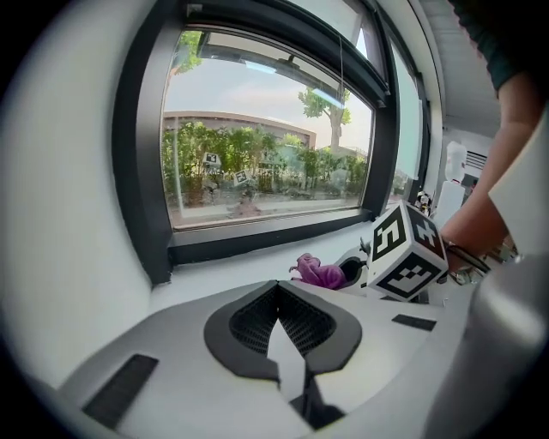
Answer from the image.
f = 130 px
Q1. Is the separation between the frame bar located at x=267, y=241 and the camera under 70 cm? True or false?
A1. True

Q2. Depth reading at the spot at x=388, y=248?
A2. 10.0 cm

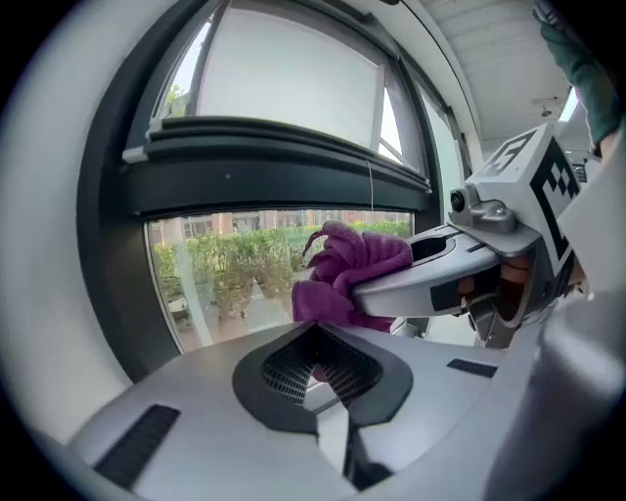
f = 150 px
Q3. Is the separation between the spot at x=357, y=350 and the camera under 4.4 cm? True or false?
A3. False

Q4. Depth reading at the cloth located at x=345, y=278?
A4. 10.8 cm

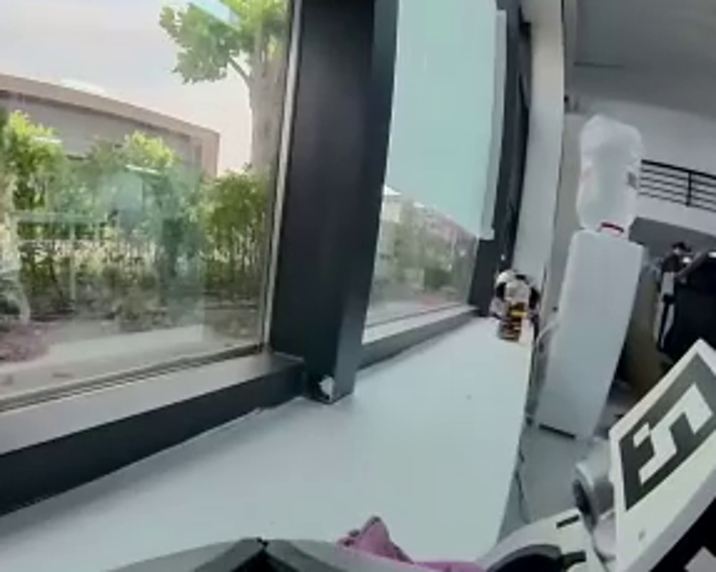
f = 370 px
Q5. Is the separation between the spot at x=470, y=173 and the camera under 200 cm? True or false?
A5. True

Q6. Depth reading at the spot at x=106, y=355?
A6. 33.1 cm

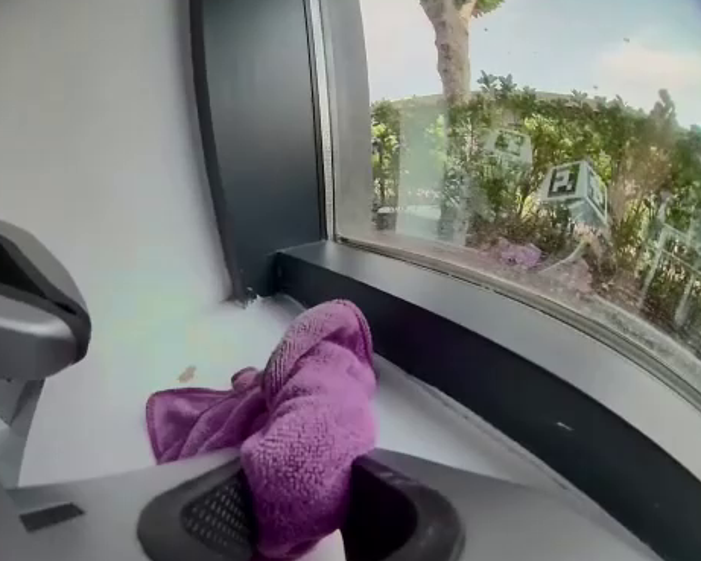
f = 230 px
Q7. Is the separation between the purple cloth located at x=300, y=418 and the camera under 4 cm? True or false?
A7. False

Q8. Depth reading at the spot at x=467, y=444?
A8. 10.5 cm

